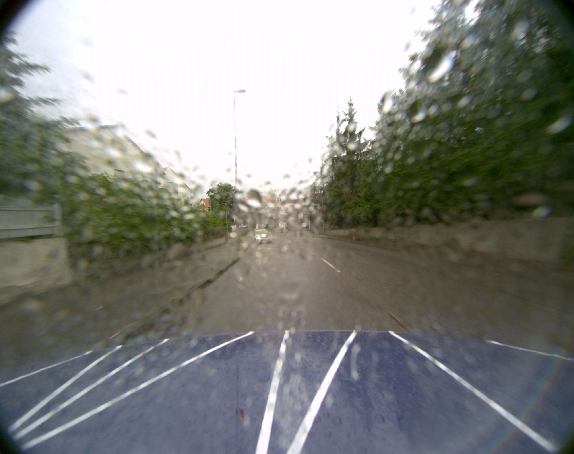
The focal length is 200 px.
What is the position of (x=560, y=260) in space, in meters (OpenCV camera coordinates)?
(7.51, 0.86, 5.55)

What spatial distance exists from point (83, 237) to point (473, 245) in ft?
44.1

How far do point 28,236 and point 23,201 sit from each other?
851mm

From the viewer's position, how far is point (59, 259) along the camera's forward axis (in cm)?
496

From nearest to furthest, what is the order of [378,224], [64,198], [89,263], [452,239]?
[64,198], [89,263], [452,239], [378,224]

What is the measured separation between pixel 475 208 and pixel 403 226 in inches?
204

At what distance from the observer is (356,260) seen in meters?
9.02

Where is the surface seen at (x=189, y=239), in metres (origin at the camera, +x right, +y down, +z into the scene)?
(-5.65, 0.60, 11.50)

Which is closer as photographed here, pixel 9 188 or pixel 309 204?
pixel 9 188

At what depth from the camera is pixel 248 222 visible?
59853mm

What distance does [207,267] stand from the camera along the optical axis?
831 cm

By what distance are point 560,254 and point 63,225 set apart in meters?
13.8

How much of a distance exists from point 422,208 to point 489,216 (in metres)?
3.12

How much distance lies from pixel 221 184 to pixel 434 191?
63.7 m

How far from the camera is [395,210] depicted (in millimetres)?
11785

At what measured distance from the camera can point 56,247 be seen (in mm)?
4911

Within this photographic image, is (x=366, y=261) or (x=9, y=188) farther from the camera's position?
(x=366, y=261)

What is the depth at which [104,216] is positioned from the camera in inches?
285

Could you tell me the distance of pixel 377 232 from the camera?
628 inches

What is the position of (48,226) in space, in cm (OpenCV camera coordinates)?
(-563, -5, 473)

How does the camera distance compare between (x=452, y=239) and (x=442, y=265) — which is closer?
(x=442, y=265)

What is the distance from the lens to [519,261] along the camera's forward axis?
6.53 m

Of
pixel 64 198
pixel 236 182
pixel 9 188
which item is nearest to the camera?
pixel 9 188
